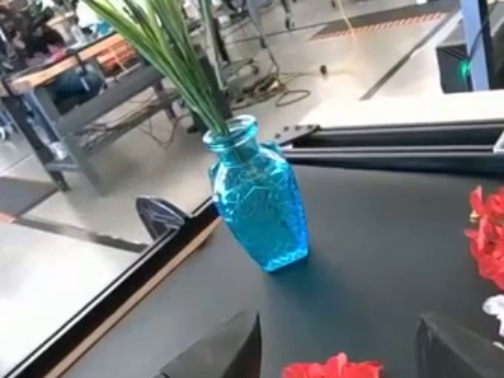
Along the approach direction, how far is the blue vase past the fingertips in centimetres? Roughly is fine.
28 centimetres
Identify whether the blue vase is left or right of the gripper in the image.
left
